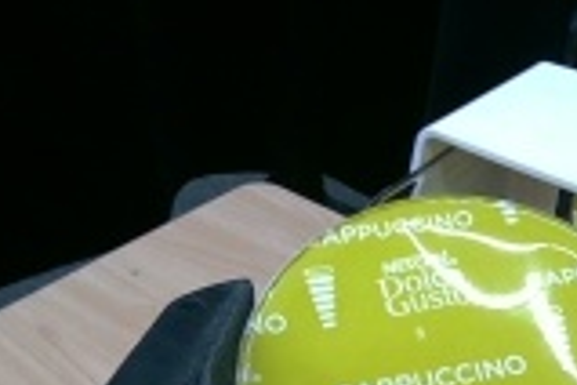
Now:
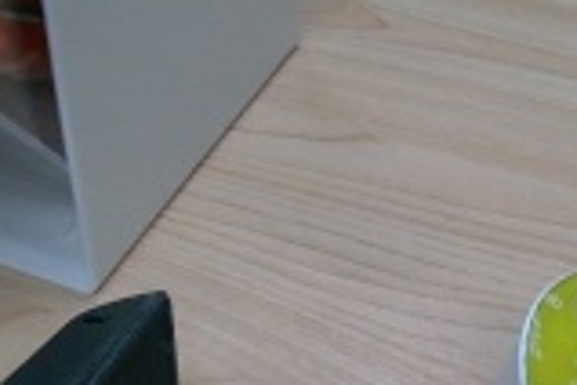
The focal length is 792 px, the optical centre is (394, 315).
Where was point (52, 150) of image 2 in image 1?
out of view
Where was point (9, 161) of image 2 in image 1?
out of view
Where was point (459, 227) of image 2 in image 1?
out of view
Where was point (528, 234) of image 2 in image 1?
out of view
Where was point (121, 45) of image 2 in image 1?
out of view
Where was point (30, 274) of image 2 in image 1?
out of view
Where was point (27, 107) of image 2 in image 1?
out of view
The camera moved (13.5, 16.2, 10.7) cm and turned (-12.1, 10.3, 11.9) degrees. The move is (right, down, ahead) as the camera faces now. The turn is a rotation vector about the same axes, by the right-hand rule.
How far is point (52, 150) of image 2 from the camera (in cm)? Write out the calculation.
In image 1: out of view, so can't triangulate
Estimated depth ≈ 17.9 cm
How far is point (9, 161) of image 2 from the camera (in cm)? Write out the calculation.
In image 1: out of view, so can't triangulate
Estimated depth ≈ 23.1 cm
